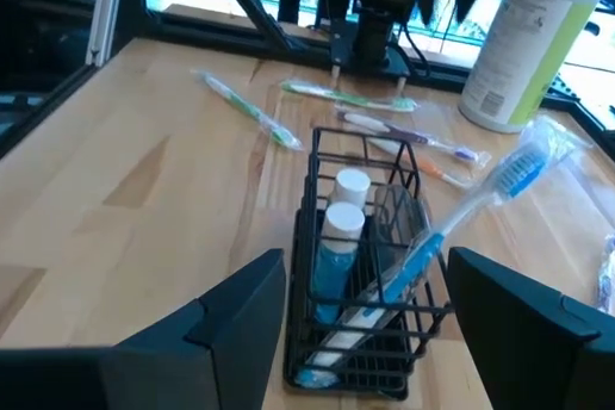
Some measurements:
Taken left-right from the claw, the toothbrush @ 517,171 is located 7.0 centimetres to the right.
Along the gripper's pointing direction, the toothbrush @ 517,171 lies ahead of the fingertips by 6.9 centimetres.
